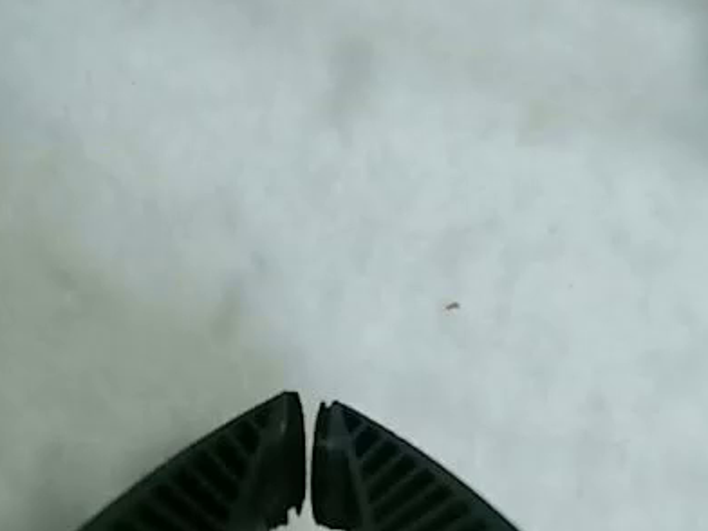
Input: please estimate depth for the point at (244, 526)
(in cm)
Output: roughly 10.5 cm
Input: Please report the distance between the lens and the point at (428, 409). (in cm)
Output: roughly 16.6 cm
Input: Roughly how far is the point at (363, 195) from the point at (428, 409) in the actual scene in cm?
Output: roughly 4.7 cm
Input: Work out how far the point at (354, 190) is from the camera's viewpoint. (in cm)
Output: roughly 17.3 cm
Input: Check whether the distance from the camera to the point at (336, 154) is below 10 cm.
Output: no
